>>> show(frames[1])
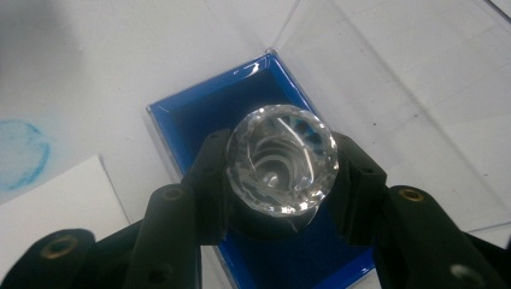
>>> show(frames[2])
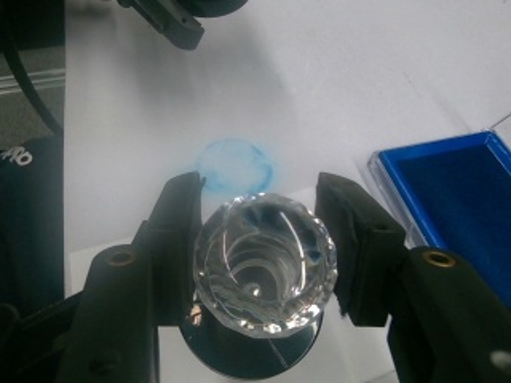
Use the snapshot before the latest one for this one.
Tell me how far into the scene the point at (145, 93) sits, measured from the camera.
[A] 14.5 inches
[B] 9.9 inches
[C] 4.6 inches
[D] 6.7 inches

[D] 6.7 inches

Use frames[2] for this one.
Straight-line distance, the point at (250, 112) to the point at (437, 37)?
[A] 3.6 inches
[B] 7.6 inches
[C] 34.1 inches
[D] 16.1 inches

[B] 7.6 inches

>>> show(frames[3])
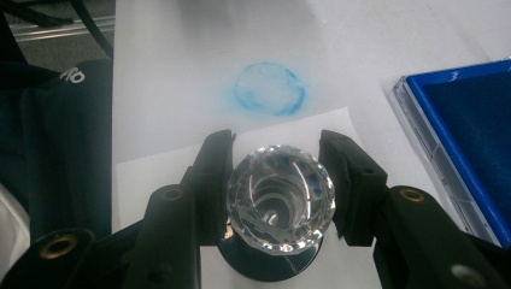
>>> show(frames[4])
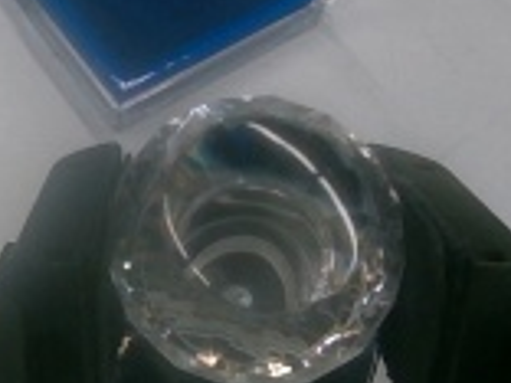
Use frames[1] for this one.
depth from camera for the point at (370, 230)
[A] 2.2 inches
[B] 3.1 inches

[B] 3.1 inches

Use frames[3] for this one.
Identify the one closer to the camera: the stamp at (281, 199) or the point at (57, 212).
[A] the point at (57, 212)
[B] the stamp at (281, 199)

[B] the stamp at (281, 199)

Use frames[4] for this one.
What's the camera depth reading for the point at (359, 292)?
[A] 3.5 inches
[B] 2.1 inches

[A] 3.5 inches

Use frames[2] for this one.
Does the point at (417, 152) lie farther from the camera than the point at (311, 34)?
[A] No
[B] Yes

[A] No

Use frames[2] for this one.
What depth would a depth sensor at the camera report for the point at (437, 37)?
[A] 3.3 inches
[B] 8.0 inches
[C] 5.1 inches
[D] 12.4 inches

[D] 12.4 inches

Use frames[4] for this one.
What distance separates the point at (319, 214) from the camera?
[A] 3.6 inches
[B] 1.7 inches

[A] 3.6 inches

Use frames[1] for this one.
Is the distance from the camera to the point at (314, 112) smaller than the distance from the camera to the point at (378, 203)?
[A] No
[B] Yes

[A] No

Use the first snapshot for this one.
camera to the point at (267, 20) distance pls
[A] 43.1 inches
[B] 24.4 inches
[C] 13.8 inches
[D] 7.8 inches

[D] 7.8 inches

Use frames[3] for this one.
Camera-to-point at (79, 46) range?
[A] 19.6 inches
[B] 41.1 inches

[B] 41.1 inches

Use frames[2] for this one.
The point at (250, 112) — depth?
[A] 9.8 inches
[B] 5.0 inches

[A] 9.8 inches

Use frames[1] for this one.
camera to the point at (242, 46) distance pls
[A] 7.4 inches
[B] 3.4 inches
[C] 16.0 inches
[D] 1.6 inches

[A] 7.4 inches

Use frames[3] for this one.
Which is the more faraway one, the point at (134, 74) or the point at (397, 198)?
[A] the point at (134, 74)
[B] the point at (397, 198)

[A] the point at (134, 74)

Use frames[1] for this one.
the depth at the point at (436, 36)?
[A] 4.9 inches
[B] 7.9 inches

[B] 7.9 inches

